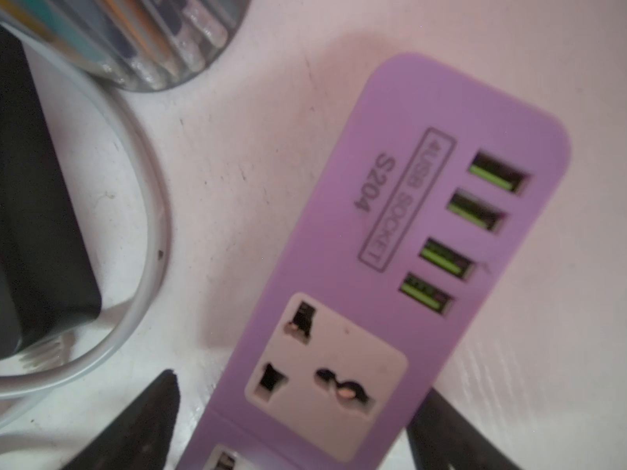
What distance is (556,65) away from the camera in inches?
3.64

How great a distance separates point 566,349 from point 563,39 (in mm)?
95

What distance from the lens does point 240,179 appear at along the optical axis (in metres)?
0.100

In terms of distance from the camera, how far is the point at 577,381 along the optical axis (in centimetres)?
10.0

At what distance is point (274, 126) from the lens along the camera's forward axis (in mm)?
98

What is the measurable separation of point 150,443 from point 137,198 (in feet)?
0.268

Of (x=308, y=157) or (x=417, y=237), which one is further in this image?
(x=308, y=157)

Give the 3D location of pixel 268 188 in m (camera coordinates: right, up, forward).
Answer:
(-0.018, 0.017, 0.100)

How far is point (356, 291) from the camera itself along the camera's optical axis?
0.225ft

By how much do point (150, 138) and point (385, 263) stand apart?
9.9cm

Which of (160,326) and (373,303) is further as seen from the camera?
(160,326)

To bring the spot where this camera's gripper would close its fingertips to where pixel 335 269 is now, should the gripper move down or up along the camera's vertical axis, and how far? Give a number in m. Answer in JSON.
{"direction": "up", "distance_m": 0.042}

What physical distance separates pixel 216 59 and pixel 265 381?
10.6 cm

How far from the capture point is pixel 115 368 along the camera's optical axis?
109 millimetres

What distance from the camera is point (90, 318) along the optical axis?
0.340 ft

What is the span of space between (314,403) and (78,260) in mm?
108

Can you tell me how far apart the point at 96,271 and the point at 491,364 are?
16.0 cm

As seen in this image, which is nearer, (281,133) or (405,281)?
(405,281)

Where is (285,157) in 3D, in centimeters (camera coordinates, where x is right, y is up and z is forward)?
(-1.1, 2.7, 9.9)

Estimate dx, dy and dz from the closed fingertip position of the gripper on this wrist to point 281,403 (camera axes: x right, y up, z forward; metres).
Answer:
(0.001, 0.007, -0.022)

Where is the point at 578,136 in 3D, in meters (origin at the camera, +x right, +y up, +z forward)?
(0.084, 0.030, 0.094)

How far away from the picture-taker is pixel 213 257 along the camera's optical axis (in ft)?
0.338

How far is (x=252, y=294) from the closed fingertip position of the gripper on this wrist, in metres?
0.033

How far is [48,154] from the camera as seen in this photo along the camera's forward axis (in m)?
0.099

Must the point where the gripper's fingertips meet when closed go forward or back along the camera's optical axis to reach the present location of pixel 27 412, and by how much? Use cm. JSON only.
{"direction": "forward", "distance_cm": 1.8}
